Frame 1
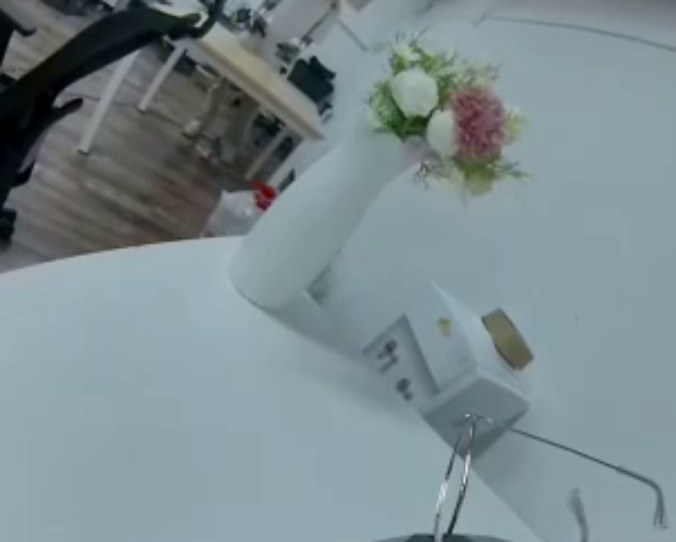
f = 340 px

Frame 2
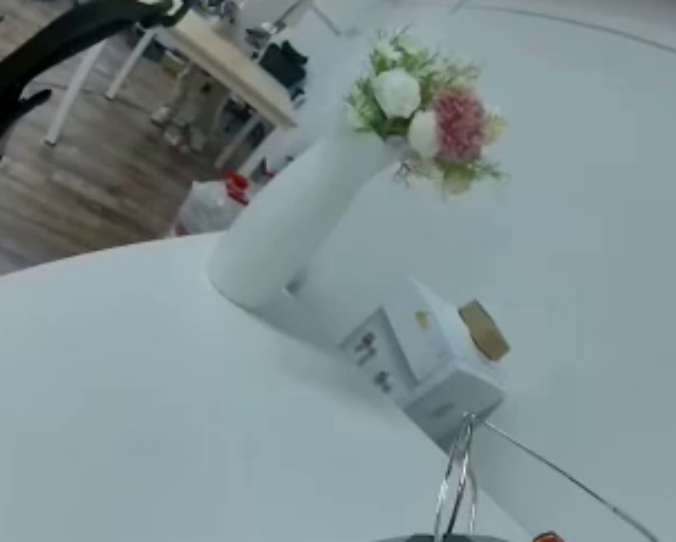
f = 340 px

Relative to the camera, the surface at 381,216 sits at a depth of 1.59 m.
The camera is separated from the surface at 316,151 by 0.36 m.
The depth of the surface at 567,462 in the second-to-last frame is 0.57 m.
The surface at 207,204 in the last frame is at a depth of 1.40 m.
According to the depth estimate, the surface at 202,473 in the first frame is 0.22 m from the camera.
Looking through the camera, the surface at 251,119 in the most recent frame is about 3.02 m away.
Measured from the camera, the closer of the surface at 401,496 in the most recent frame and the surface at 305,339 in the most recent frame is the surface at 401,496 in the most recent frame.
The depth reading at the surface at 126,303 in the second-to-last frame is 0.30 m.
